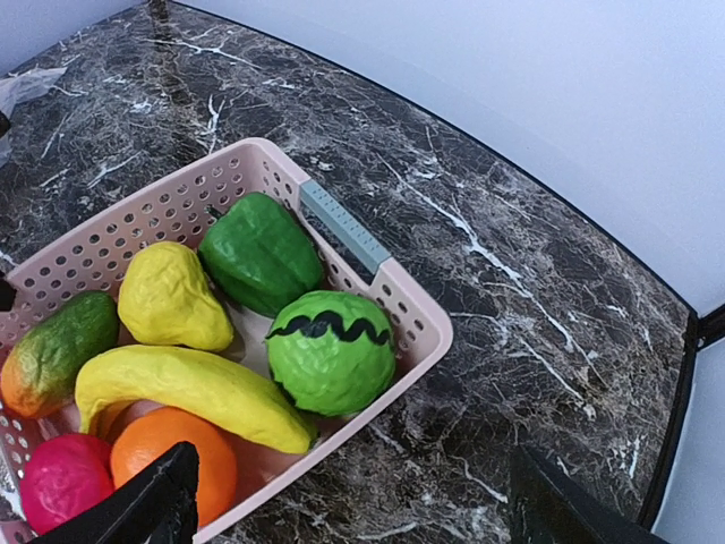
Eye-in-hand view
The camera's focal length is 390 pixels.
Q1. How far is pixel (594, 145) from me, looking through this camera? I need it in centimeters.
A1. Approx. 37cm.

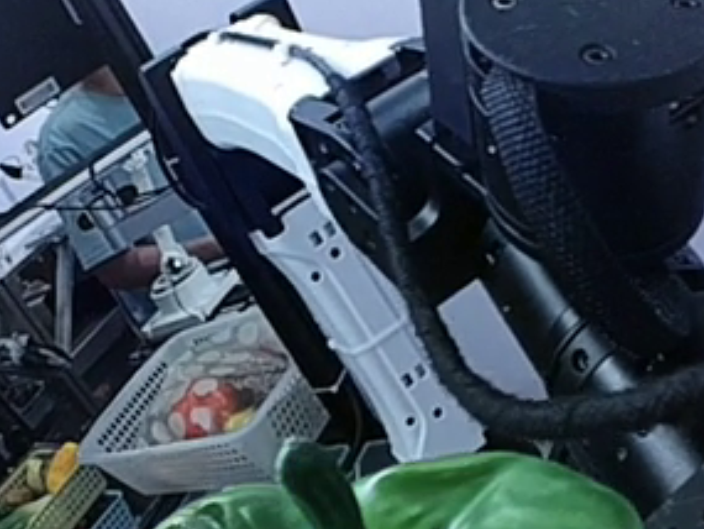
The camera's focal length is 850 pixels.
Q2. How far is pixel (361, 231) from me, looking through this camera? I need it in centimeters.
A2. Approx. 27cm.

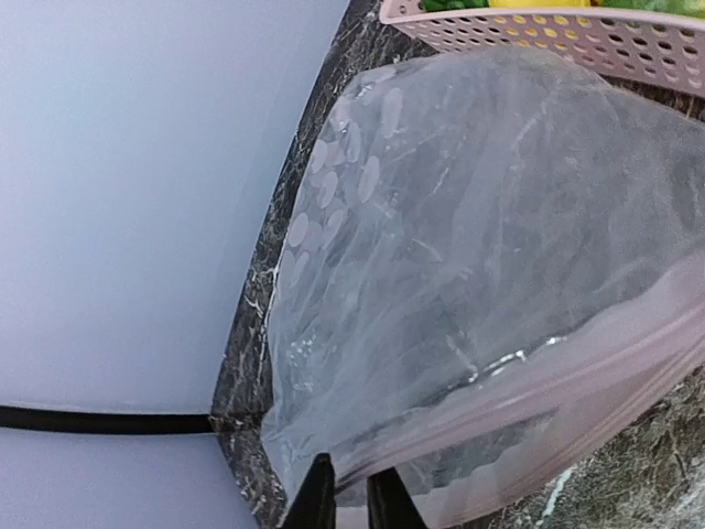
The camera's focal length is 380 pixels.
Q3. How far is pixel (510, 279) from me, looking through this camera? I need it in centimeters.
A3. Approx. 25cm.

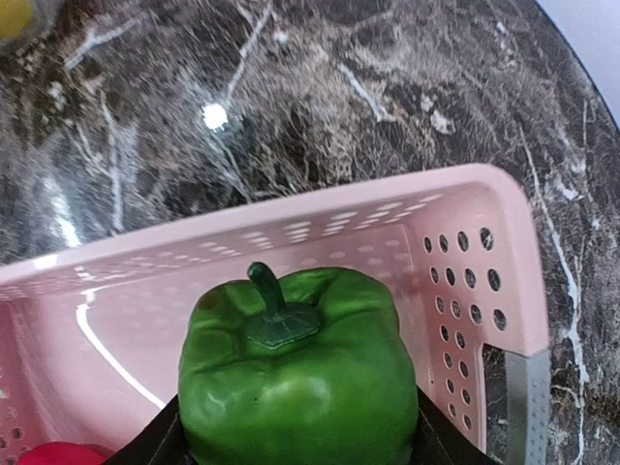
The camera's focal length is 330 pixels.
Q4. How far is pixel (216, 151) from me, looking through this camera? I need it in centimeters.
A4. Approx. 17cm.

